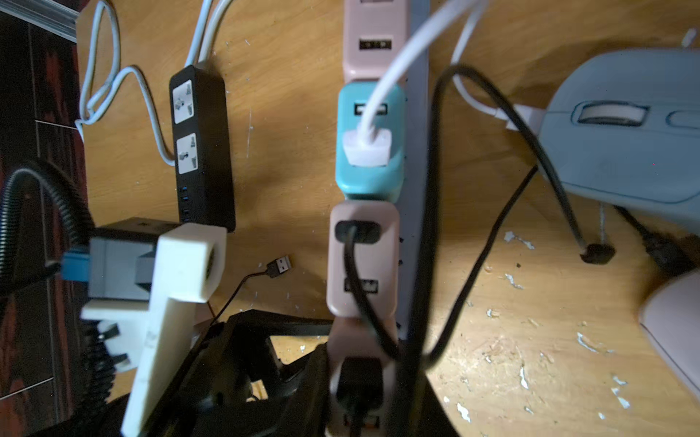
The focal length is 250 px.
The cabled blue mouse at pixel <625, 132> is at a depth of 3.9 inches.
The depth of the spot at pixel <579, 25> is 5.1 inches.
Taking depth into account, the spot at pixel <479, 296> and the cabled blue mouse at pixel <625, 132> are 4.0 inches apart.
